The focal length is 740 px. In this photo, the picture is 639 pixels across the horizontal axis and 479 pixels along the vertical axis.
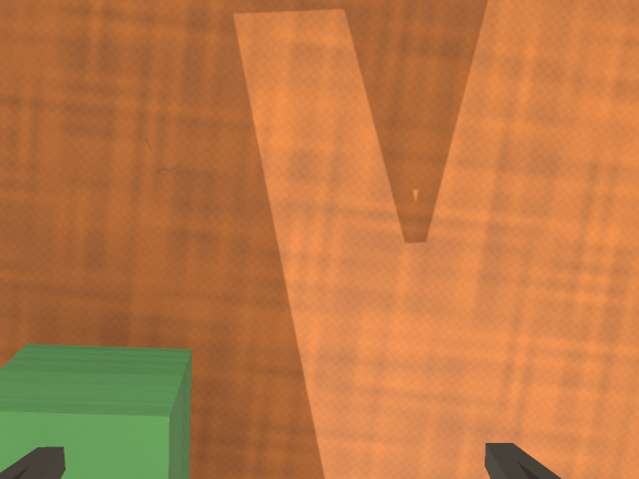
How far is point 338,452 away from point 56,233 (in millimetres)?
82

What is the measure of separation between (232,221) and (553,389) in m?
0.084

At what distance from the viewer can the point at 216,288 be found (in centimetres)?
16.7

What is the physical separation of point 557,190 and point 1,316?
0.128m

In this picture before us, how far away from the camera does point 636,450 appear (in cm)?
18.0

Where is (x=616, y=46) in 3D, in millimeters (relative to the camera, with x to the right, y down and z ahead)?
(64, -42, 163)

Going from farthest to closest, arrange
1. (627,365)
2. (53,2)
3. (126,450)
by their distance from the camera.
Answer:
(627,365) → (53,2) → (126,450)

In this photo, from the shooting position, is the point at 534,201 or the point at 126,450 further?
the point at 534,201

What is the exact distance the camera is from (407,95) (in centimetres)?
16.2

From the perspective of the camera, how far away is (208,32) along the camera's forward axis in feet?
0.515

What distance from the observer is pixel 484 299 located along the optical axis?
171 mm

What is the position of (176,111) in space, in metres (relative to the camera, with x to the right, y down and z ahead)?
(-0.031, -0.028, 0.159)

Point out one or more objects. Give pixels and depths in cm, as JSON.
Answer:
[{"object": "cube", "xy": [85, 413], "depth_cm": 13.1}]

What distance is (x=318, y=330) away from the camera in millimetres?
170

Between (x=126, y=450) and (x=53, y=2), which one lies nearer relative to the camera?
(x=126, y=450)

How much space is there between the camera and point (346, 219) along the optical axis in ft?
0.544

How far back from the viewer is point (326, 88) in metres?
0.161

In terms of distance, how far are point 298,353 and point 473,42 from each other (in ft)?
0.259
